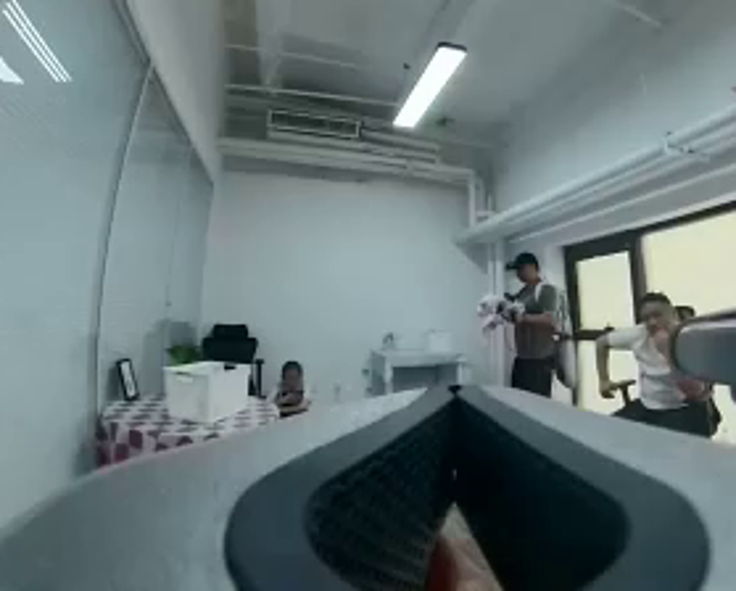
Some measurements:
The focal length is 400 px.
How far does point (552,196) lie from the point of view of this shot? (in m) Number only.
2.80

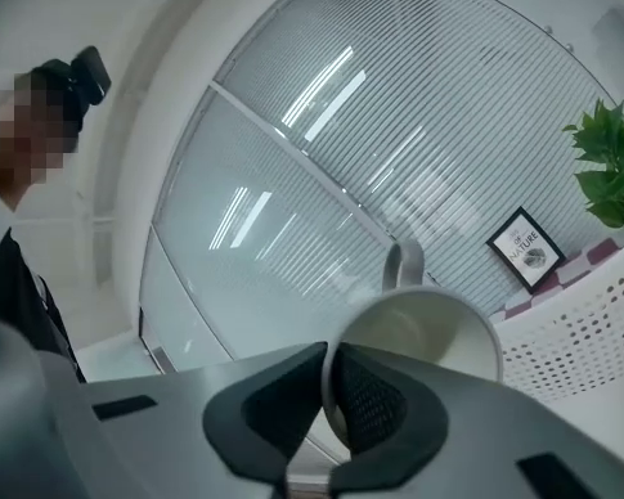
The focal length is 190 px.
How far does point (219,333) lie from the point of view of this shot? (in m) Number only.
1.13

